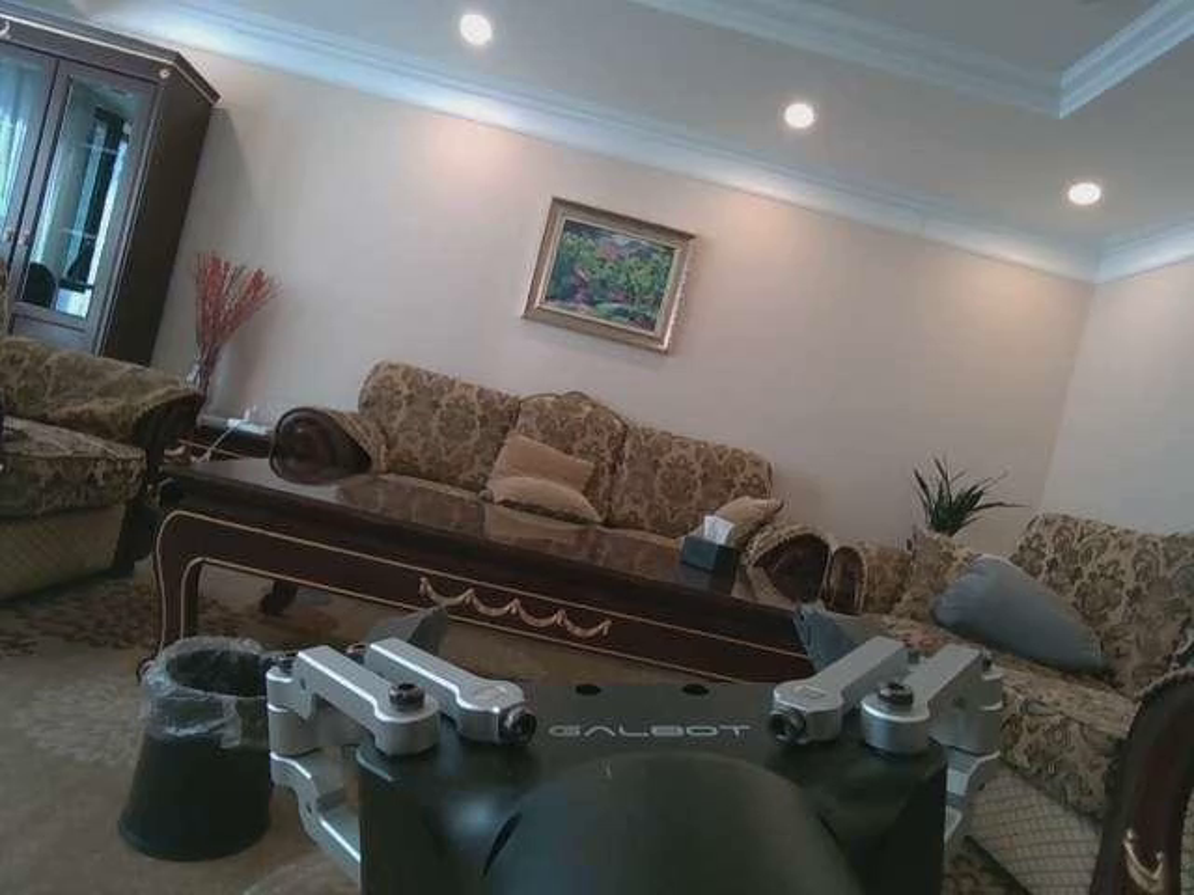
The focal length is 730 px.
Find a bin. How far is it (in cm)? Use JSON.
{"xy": [200, 746], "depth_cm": 112.0}
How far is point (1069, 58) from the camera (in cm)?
281.6
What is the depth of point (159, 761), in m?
1.129
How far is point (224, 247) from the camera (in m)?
3.803
